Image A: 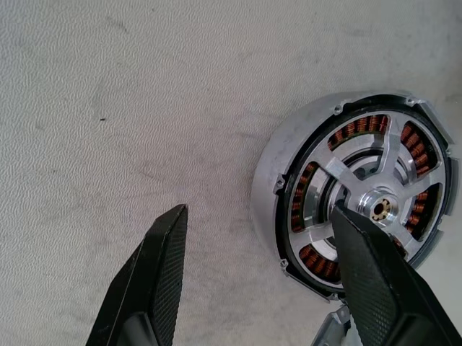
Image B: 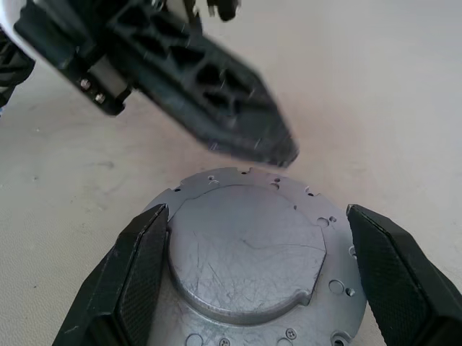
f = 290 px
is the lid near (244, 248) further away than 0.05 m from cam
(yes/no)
yes
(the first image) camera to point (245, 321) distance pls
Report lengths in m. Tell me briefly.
Looks like 0.157 m.
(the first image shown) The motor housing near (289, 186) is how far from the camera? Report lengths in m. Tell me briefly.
Somewhere near 0.115 m.
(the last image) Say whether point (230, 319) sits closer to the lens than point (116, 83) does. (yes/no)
yes
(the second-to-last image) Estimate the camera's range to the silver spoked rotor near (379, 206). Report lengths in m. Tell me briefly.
0.123 m from the camera.
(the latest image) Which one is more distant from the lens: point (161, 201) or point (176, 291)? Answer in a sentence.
I'd go with point (161, 201).
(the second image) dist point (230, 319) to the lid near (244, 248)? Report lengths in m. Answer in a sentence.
It's about 0.022 m.
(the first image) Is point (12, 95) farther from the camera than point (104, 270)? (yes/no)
no
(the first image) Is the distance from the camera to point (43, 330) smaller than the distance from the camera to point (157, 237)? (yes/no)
no
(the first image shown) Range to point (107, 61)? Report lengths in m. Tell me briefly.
Roughly 0.109 m.
